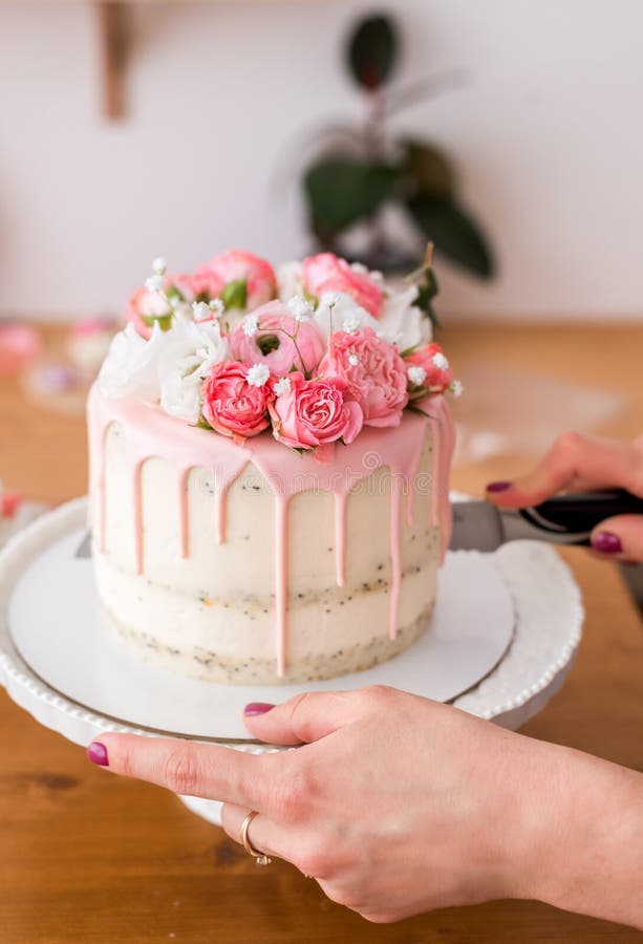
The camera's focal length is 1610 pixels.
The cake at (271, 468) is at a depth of 0.69 metres.
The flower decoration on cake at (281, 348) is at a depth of 0.70 metres.
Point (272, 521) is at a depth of 0.70 metres.
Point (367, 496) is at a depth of 0.71 metres.
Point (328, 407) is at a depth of 0.67 metres.
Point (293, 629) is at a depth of 0.73 metres.
